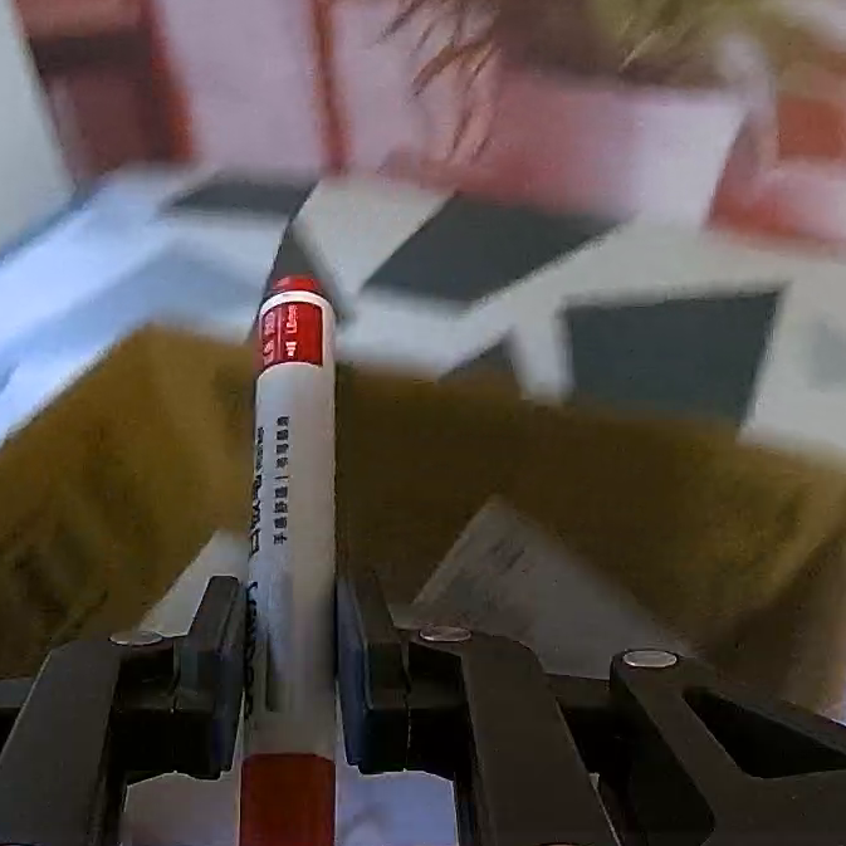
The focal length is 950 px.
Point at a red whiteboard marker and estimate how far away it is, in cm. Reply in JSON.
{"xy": [294, 723], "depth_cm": 11.8}
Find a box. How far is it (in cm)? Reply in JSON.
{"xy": [71, 529], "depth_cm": 26.6}
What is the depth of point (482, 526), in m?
0.236
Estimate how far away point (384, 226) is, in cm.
54.5
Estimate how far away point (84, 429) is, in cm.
26.7
